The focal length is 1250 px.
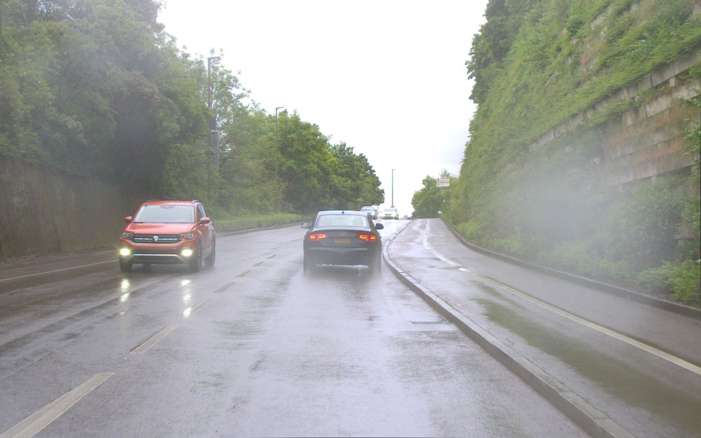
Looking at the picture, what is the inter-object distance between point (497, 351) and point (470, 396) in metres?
2.60

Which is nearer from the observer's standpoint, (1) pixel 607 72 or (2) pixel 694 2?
(2) pixel 694 2

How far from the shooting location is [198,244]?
1096 inches

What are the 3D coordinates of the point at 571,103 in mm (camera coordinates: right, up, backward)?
(6272, 3115, -35184)

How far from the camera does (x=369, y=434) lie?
28.1ft

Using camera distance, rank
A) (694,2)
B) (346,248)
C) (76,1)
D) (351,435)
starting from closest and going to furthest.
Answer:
1. (351,435)
2. (694,2)
3. (346,248)
4. (76,1)

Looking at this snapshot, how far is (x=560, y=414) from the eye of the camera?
944 cm

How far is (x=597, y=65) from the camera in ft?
107

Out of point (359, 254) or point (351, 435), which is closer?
point (351, 435)

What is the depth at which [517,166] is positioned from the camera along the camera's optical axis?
150 feet

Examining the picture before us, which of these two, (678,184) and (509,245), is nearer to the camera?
(678,184)

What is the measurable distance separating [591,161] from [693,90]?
5.26 meters

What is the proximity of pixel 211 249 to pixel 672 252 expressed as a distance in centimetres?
1231

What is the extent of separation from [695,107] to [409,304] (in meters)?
6.01

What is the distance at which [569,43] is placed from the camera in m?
41.5

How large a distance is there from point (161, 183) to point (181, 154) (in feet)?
4.57

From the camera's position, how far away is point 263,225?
6729 centimetres

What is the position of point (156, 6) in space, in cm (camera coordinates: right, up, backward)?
(-578, 625, -3776)

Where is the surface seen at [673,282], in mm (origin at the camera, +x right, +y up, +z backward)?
(4562, -949, -17530)

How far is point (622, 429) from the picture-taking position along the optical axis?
26.5ft

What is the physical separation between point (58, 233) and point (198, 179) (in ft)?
68.1

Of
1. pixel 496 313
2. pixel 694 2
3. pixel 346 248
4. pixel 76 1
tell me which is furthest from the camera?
pixel 76 1

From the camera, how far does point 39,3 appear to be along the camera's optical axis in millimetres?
37589
